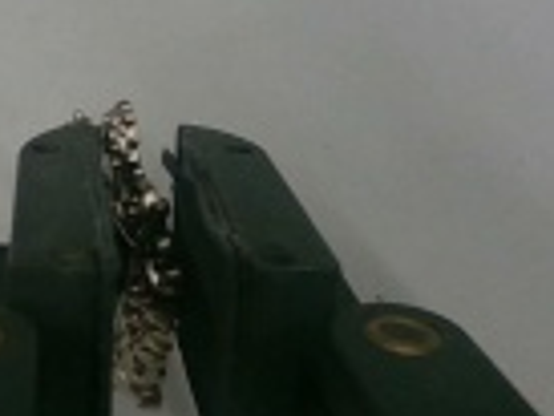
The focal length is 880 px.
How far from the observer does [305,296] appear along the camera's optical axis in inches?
3.01

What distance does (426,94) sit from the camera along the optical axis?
0.465 feet

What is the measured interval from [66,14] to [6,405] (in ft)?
0.31

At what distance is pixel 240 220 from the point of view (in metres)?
0.08

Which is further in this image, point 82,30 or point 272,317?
point 82,30

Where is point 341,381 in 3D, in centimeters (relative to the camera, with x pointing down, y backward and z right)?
(1.3, -7.2, 0.4)

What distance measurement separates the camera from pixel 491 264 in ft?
0.44

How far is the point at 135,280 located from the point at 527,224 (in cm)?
6.7

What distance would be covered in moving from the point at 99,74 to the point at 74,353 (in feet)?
0.24

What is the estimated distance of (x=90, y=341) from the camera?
0.247 ft

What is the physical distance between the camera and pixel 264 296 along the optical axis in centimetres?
7.6

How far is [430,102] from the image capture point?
5.56 inches

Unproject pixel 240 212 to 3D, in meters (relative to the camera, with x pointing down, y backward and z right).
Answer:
(0.000, -0.084, -0.004)

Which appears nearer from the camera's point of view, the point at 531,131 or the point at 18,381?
the point at 18,381

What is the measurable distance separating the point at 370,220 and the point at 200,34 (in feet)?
0.13

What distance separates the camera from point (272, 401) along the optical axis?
78mm

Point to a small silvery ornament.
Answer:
(135, 272)
